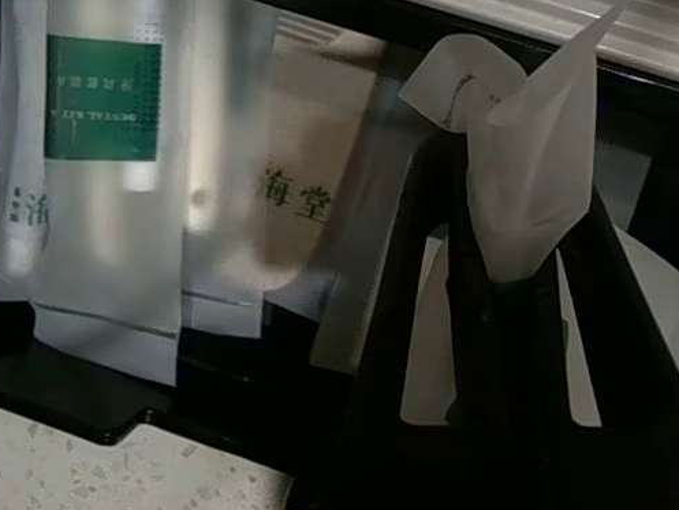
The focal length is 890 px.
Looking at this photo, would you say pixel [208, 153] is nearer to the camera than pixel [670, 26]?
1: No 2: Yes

1: No

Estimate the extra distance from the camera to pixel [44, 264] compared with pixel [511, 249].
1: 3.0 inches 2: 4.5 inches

2: 4.5 inches

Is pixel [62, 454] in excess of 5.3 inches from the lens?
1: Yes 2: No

1: Yes

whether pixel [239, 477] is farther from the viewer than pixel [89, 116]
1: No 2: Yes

2: Yes

